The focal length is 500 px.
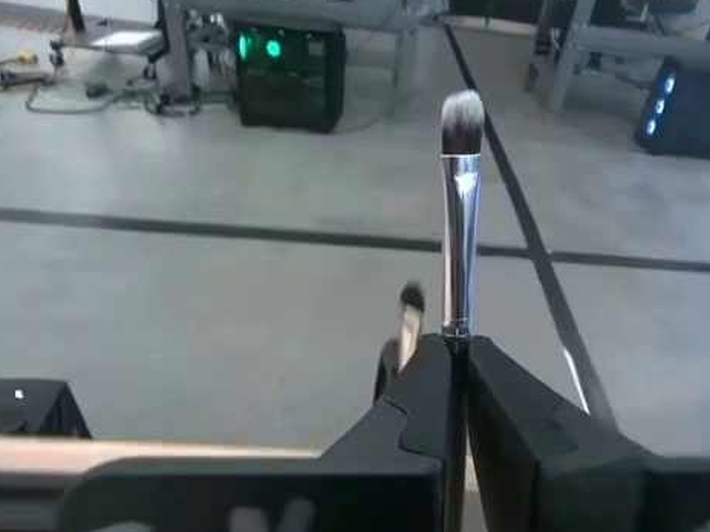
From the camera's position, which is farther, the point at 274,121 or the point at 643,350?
the point at 274,121

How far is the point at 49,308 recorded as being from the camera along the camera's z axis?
1480 millimetres

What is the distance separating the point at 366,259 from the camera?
1739 mm

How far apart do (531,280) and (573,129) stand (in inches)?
60.60

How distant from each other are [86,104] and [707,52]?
3237 mm

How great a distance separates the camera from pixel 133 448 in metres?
0.235

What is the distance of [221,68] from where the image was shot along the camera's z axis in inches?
114.44

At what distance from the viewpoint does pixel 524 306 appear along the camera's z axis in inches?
62.29

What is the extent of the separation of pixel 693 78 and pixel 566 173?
87.4 centimetres

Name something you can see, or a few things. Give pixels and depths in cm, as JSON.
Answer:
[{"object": "brush", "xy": [456, 220], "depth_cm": 9.7}]

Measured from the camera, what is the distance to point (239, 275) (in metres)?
1.630

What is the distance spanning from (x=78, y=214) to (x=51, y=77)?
4.445 feet

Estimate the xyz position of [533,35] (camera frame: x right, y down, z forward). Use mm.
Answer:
(1597, -2064, 4292)

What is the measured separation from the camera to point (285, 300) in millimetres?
1552

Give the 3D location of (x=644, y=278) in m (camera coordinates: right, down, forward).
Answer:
(1.074, 0.048, 1.731)

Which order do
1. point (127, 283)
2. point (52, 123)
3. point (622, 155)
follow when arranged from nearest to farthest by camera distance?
point (127, 283)
point (52, 123)
point (622, 155)

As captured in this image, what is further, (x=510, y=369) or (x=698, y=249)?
(x=698, y=249)

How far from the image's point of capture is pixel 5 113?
2400 millimetres
